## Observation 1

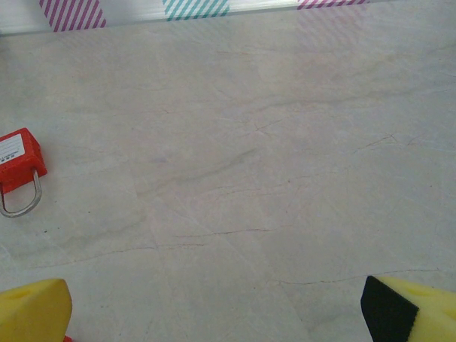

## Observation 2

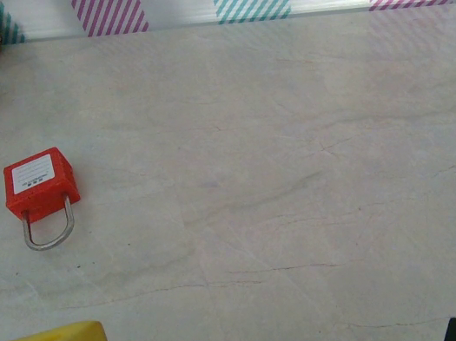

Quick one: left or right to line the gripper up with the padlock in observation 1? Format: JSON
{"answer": "left"}
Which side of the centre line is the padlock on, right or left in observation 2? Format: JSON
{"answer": "left"}
